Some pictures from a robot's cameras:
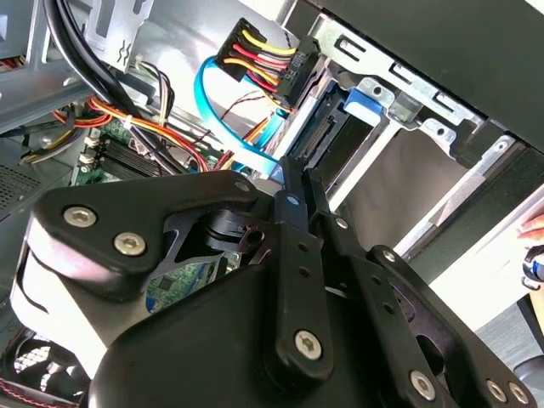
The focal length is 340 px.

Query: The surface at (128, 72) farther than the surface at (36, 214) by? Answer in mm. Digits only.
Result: 226
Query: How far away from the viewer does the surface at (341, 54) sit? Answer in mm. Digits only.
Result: 130
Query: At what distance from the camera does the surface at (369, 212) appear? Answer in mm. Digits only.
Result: 276
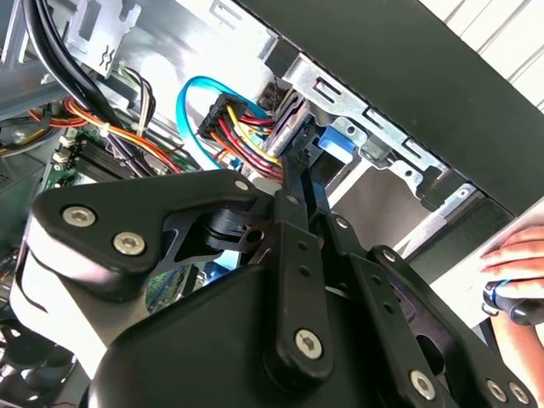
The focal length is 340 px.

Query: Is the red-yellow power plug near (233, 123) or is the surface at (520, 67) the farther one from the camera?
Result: surface at (520, 67)
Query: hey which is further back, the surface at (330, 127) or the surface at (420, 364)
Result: surface at (330, 127)
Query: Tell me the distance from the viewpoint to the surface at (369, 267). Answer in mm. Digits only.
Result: 99
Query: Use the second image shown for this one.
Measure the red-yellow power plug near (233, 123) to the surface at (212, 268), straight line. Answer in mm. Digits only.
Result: 84
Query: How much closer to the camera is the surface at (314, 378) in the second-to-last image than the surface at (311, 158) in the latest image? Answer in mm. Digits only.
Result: 105
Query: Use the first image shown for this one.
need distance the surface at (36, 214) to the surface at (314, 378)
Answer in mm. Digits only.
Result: 64
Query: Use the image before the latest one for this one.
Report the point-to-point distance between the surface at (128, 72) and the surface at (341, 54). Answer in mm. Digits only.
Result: 232
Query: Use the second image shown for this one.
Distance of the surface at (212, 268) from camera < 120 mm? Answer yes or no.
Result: no
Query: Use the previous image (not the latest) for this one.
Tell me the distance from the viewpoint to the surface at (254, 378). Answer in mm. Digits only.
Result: 62
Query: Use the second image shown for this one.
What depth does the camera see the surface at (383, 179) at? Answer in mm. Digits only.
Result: 261
